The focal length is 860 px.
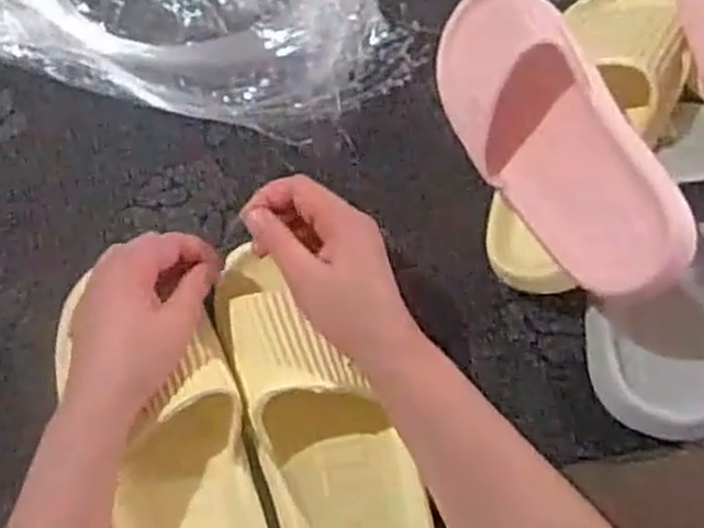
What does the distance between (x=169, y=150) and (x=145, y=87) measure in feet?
0.191

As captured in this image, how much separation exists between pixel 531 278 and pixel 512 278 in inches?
0.56

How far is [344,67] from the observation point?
26.74 inches

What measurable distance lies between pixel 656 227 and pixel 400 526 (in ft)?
0.766

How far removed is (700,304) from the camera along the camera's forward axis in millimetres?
627

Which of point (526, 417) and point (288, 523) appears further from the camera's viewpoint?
point (526, 417)

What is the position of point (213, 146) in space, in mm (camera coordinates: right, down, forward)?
(-109, -92, 653)

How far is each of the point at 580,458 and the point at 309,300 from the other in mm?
218

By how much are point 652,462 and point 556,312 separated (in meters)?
0.111

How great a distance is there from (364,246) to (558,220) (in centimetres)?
13.3

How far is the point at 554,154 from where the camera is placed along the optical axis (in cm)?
58.3

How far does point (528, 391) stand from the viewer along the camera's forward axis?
0.622 metres

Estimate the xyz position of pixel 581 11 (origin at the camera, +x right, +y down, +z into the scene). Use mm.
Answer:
(180, -205, 706)

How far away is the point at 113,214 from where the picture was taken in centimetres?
63.0

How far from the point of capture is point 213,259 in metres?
0.557

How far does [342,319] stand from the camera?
1.742ft

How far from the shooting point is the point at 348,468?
0.551 m

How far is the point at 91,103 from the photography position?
65.5 centimetres

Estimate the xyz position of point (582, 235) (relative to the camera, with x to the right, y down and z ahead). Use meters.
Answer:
(0.141, -0.020, 0.567)

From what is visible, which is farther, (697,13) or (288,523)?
(697,13)
